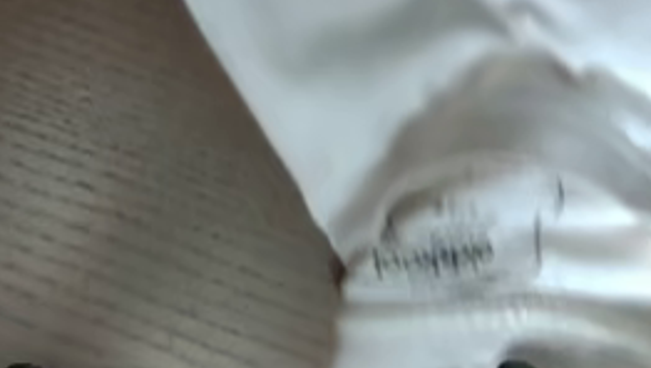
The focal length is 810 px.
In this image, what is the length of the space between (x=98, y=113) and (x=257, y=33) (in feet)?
0.200

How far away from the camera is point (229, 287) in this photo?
25.7 cm

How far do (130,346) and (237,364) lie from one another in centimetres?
3.5

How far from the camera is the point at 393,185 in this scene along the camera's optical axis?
20.7 cm

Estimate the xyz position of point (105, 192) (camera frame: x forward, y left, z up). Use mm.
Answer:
(242, 67, -3)

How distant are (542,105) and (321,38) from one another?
0.181ft

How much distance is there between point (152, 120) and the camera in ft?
0.774

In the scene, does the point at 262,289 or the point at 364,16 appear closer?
the point at 364,16

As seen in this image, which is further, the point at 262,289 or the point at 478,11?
the point at 262,289

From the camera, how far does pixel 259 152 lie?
24.3cm

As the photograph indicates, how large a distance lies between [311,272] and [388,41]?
0.295 ft

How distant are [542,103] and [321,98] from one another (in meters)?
0.053

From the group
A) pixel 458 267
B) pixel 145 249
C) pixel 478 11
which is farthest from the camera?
pixel 145 249

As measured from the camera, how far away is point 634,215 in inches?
8.16

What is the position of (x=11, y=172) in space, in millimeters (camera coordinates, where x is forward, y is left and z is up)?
(237, 95, 3)

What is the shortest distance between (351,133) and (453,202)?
3.1 cm

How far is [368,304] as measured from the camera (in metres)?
0.223

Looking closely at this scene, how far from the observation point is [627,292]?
0.216 metres

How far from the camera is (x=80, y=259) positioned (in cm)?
24.9

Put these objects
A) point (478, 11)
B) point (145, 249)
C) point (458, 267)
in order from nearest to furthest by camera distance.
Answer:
point (478, 11) < point (458, 267) < point (145, 249)

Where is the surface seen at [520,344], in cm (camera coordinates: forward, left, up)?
(22.1, -5.0, -4.2)

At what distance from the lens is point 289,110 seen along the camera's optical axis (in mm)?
209

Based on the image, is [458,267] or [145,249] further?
[145,249]
